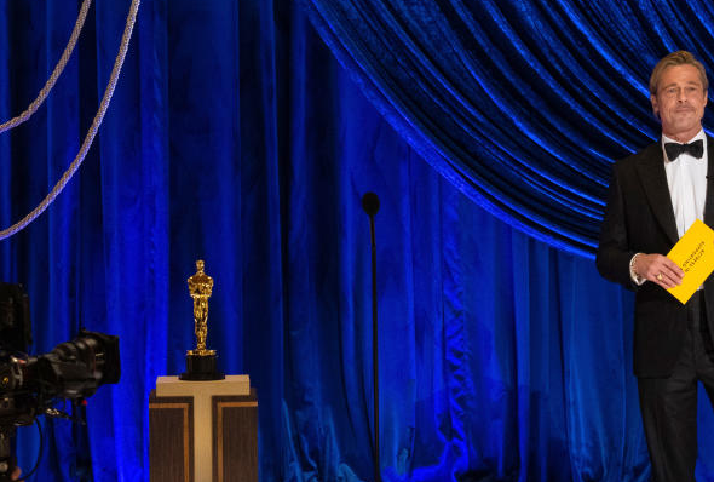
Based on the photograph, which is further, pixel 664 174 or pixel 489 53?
pixel 489 53

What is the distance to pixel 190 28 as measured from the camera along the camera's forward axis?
575cm

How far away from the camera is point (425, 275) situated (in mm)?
5795

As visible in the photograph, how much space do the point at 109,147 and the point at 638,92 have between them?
1.96 meters

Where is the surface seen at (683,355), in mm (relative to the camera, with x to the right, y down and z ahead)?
(900, 316, 4181)

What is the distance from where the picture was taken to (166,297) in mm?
5643

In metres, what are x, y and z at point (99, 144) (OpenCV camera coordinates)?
(-0.97, -0.36, 5.72)

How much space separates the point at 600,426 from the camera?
18.8ft

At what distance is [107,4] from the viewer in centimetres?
571

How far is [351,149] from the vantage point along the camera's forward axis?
5.81 m

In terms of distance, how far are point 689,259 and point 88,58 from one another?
8.62ft

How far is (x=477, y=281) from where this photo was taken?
5.77 m

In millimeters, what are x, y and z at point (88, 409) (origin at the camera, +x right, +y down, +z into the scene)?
(-997, 628, 5636)

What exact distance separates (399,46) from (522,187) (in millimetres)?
672

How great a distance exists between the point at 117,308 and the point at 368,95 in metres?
1.22

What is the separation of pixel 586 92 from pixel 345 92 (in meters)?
0.93

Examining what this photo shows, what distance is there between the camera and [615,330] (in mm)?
5759

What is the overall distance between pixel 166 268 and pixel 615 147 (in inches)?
67.1

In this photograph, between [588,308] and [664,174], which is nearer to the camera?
[664,174]

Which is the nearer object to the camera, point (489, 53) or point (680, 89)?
point (680, 89)

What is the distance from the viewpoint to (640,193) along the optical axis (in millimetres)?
4288
